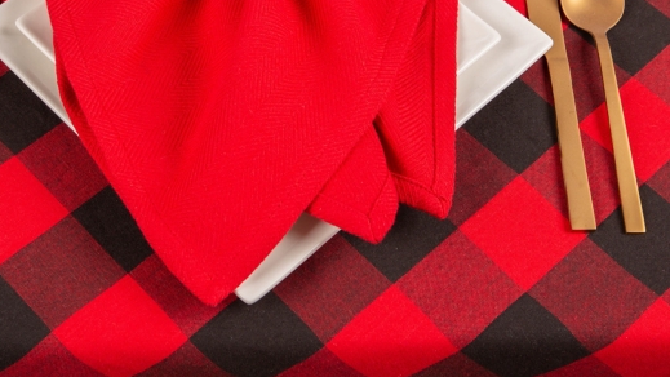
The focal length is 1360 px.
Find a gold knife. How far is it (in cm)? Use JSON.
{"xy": [558, 71], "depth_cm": 85.2}
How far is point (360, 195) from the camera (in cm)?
73.8
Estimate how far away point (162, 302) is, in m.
0.774
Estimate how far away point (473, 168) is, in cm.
82.3
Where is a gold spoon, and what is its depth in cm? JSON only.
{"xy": [597, 18], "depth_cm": 87.6}
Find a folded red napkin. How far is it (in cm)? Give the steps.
Pixel: (260, 66)
Edges: (58, 81), (453, 50)
Size in pixels = sqrt((453 - 58)**2 + (81 - 50)**2) = 396 px
Physical size ~ 22.6 cm
Distance = focal length * physical size / size in pixels = 1360 * 22.6 / 396 = 77.6 cm
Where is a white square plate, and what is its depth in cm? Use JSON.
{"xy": [478, 65], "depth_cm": 82.2}
